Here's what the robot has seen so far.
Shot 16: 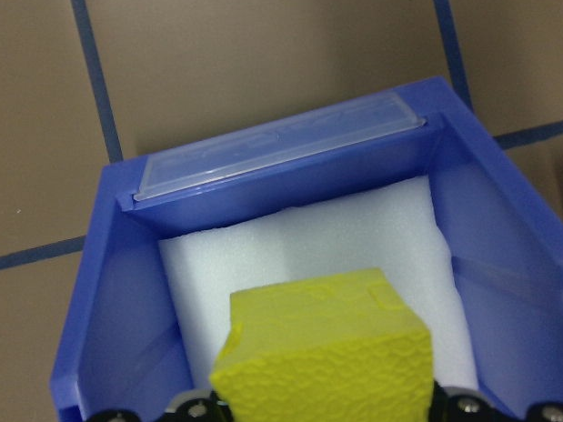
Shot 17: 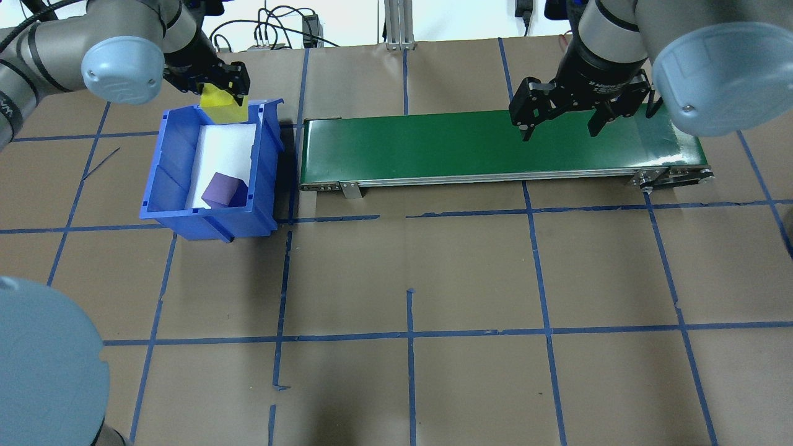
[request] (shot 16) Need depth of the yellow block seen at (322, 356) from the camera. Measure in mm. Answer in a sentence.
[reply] It's 121 millimeters away.
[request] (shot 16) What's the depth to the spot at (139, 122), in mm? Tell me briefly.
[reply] 321 millimeters or so.
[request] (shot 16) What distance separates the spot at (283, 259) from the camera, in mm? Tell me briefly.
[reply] 282 millimeters.
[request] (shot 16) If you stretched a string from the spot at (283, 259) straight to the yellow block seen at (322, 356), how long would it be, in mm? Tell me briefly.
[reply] Best guess: 161 millimeters.
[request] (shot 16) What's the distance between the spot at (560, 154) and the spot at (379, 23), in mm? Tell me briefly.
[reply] Just about 164 millimeters.
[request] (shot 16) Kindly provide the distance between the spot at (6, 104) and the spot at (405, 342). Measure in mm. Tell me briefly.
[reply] Just about 340 millimeters.
